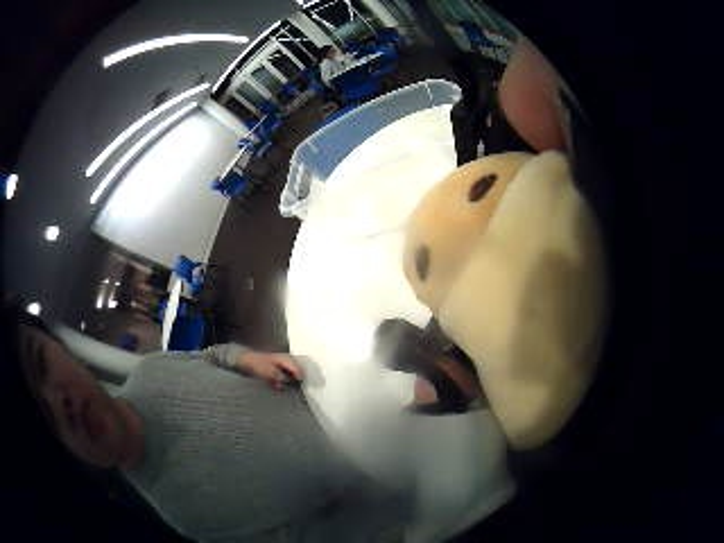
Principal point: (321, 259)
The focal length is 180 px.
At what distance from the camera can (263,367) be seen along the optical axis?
383mm
